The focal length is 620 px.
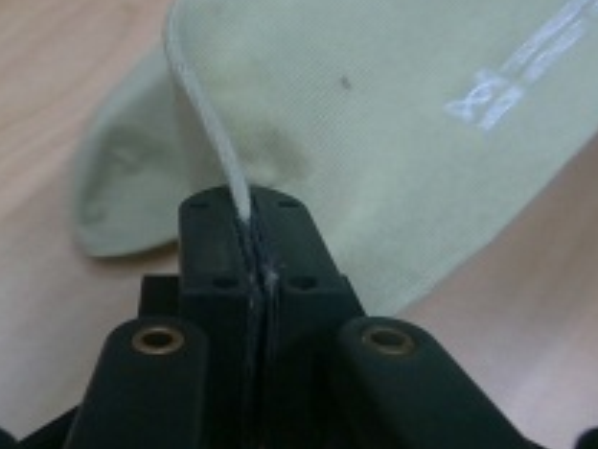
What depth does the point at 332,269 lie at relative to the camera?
0.083 metres

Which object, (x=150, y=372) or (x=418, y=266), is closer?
(x=150, y=372)

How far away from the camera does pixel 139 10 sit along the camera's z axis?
0.849ft

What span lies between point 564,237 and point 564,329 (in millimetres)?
36

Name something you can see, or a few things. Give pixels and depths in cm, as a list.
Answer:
- top sock (435, 79): 11.2 cm

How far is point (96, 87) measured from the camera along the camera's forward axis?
0.787 ft

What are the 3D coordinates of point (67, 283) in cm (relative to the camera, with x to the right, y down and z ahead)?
(-8.1, 2.1, 20.7)

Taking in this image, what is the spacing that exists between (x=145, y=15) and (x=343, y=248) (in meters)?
0.195

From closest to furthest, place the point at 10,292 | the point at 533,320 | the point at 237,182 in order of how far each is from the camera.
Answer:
the point at 237,182 → the point at 10,292 → the point at 533,320

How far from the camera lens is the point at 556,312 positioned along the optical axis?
23.8cm

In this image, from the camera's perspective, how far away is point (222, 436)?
7.9 cm

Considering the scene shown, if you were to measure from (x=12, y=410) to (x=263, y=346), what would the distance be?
0.145 metres

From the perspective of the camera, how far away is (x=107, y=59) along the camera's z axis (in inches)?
9.69

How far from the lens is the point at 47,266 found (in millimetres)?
208

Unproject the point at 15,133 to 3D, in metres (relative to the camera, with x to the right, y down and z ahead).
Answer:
(-0.109, -0.035, 0.225)

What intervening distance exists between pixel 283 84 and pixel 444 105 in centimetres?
2.7

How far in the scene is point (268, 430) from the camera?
0.079 metres

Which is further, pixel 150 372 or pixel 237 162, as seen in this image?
pixel 237 162
